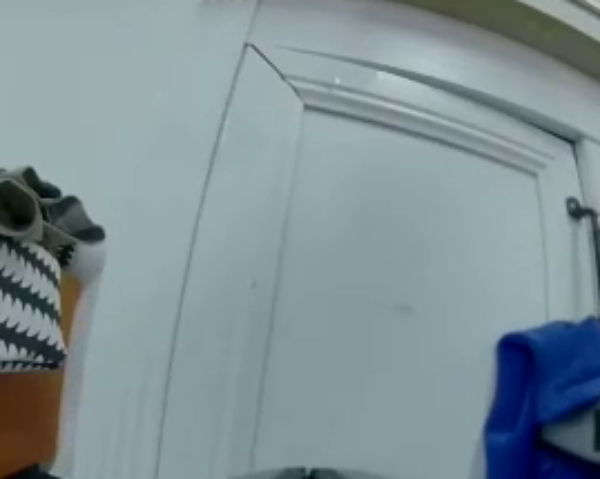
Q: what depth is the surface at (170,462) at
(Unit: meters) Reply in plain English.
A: I'd estimate 0.148 metres.
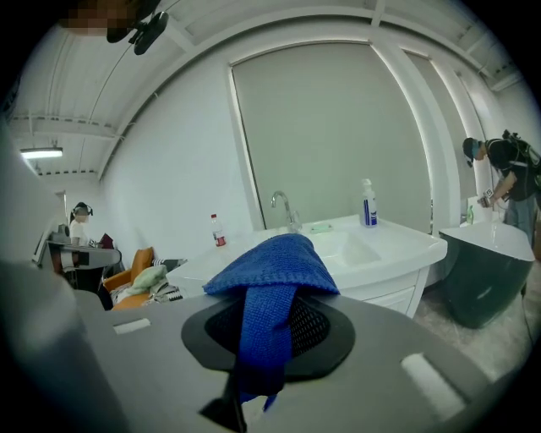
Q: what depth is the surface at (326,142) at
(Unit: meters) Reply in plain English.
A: I'd estimate 0.795 metres.
